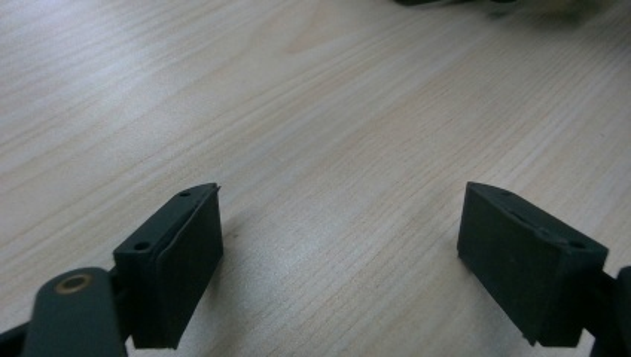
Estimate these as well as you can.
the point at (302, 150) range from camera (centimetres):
12.5
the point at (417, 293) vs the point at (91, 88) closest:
point at (417, 293)
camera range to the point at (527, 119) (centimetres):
13.5
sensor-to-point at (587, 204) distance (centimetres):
11.6
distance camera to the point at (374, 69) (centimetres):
14.7
